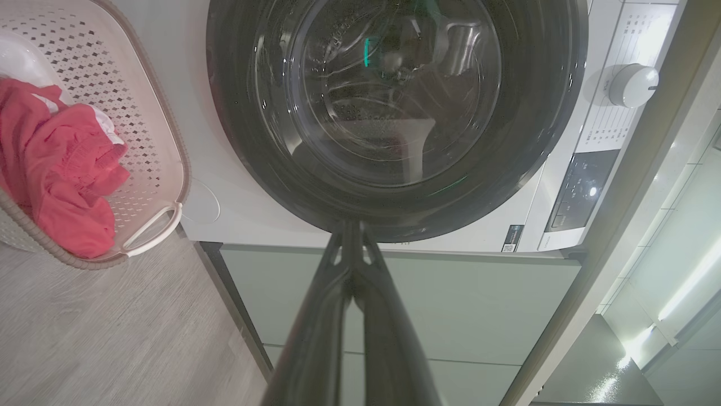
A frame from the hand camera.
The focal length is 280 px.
What is the depth value of the spot at (176,307) (millimeters)? Number only. 651
Distance of the spot at (197,352) from camera < 430 millimetres? True or false? False
At what distance from the camera does the spot at (245,241) appear (millimeters)? Number only. 620
Estimate the camera's range to the spot at (288,242). Answer in millimeters. Number only. 605
Quick one: depth of the spot at (360,138) (millimeters)? Number only. 484
